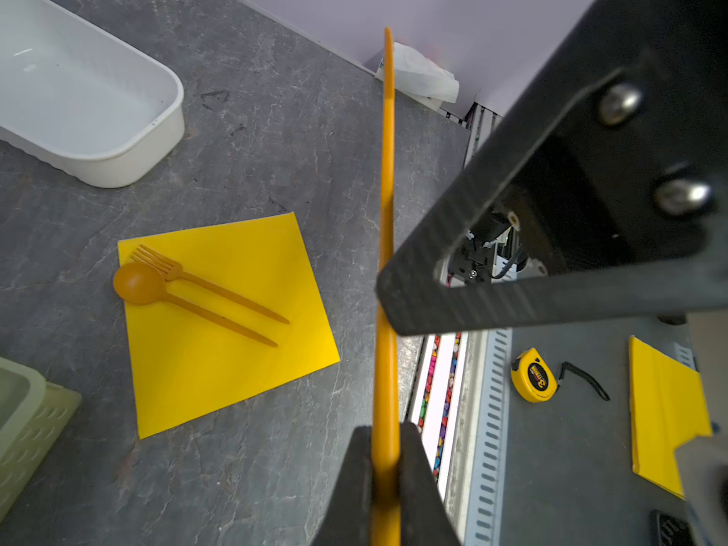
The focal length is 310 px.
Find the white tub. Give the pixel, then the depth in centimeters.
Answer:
(78, 94), 41.8 centimeters

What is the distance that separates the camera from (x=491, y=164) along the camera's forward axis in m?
0.068

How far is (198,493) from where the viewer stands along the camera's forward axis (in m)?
0.294

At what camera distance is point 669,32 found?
5.6 cm

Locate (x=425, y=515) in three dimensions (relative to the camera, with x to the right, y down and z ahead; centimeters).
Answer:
(1.2, 4.5, 6.1)

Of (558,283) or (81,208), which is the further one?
(81,208)

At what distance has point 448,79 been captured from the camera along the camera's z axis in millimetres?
575

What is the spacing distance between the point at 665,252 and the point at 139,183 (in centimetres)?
48.7

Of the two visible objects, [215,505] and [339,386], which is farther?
[339,386]

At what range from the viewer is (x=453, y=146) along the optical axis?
585 mm

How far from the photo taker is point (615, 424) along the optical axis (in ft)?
1.423

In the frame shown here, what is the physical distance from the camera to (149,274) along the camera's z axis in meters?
0.342

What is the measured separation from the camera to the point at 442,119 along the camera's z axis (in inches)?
23.96

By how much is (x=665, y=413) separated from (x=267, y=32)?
904 millimetres

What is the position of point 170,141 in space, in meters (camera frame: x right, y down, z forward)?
(-0.245, -0.157, 0.403)

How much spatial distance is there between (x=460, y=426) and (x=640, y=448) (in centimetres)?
28.7

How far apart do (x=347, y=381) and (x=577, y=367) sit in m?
0.353

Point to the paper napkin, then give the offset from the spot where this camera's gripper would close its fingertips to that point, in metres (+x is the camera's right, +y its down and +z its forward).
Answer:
[229,369], offset (-0.147, 0.047, 0.244)

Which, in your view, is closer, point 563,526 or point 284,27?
point 563,526
